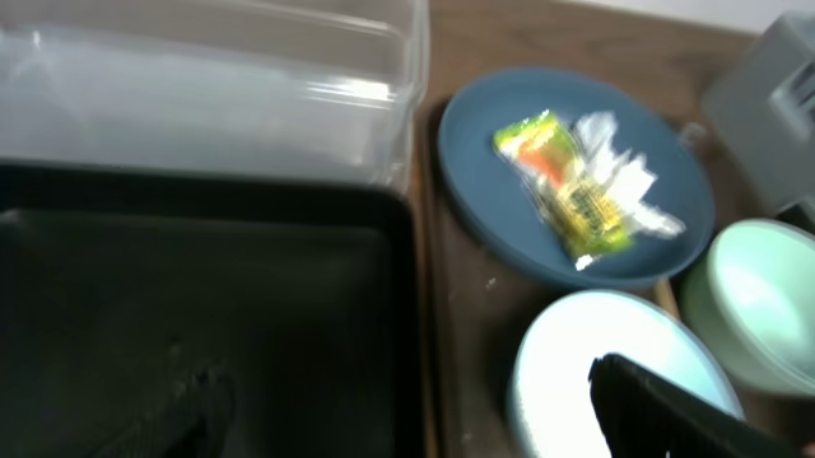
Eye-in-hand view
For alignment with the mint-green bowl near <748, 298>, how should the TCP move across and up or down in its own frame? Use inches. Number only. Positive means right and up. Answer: [10.1, -4.4]
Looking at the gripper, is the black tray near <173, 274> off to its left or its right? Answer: left
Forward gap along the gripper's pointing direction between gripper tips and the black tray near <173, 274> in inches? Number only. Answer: 5.6
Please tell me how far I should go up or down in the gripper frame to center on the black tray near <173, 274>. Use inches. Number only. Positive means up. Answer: -2.5
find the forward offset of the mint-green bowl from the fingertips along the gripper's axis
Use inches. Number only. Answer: 7.3
